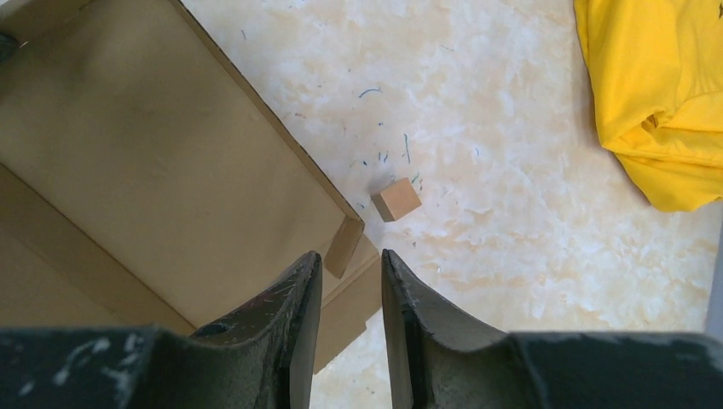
| gripper tip distance to the tiny wooden cube @ column 395, row 200 (inches) | 5 |
| the box @ column 169, row 198 forward separation from the gripper tips along the gripper's pointing direction (inches) | 3 |
| the box @ column 169, row 198 left or right of hand | left |
